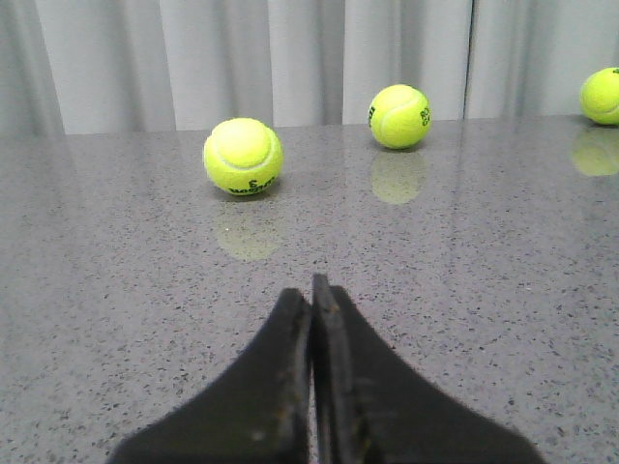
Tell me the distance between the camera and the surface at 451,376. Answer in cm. 21.2 centimetres.
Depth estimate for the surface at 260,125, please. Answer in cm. 41.4 centimetres.
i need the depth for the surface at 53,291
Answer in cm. 29.7 centimetres.
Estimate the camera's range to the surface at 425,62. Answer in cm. 62.9 centimetres.
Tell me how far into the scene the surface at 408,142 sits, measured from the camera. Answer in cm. 51.5 centimetres.
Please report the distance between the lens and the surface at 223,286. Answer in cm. 29.1 centimetres.
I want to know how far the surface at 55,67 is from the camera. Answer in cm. 62.5 centimetres.
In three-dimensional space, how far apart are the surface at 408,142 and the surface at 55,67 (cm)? 46.7 centimetres.
